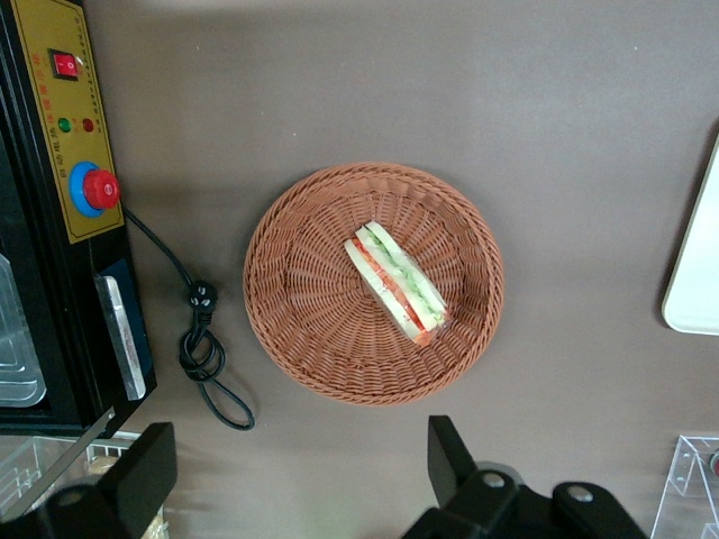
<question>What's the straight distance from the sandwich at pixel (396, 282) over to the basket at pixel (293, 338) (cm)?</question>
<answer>17.0 cm</answer>
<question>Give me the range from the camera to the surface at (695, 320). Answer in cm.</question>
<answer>53.4 cm</answer>
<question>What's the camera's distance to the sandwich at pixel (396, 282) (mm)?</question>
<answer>448 mm</answer>
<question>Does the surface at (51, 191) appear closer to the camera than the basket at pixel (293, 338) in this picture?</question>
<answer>Yes</answer>
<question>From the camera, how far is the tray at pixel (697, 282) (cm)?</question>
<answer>51.9 cm</answer>
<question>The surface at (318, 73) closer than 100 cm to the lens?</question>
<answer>Yes</answer>
